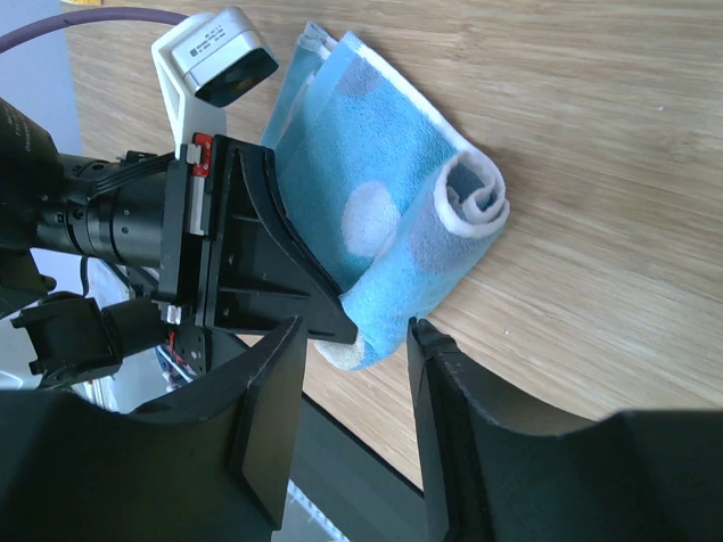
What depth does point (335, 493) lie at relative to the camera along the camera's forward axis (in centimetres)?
38.4

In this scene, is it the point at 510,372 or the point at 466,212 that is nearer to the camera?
the point at 466,212

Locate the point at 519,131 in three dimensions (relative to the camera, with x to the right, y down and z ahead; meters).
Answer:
(0.072, -0.064, 0.202)

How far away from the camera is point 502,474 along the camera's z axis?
54 mm

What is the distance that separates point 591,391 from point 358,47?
212 millimetres

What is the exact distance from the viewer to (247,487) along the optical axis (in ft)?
0.254

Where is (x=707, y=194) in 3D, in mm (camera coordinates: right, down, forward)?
(127, -28, 161)

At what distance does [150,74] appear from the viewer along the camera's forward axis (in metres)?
0.426

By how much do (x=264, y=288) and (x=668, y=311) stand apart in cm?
18.9

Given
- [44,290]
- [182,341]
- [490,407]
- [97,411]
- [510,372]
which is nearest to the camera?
[97,411]

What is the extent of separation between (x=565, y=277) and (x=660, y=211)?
0.048 m

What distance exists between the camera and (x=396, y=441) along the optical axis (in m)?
0.316

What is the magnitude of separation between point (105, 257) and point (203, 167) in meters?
0.084

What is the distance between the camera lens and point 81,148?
664mm

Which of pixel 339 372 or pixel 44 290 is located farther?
pixel 339 372

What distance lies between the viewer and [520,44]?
192 mm

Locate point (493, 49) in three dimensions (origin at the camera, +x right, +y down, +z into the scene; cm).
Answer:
(6.0, -10.1, 20.0)

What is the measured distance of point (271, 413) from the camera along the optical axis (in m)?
0.096

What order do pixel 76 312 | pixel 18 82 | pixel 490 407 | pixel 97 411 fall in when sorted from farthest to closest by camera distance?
pixel 18 82, pixel 76 312, pixel 490 407, pixel 97 411

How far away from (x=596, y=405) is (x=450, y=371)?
0.506 feet

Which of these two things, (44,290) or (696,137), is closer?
(696,137)

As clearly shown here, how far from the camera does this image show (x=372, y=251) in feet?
0.851

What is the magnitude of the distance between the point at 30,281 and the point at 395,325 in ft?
0.679
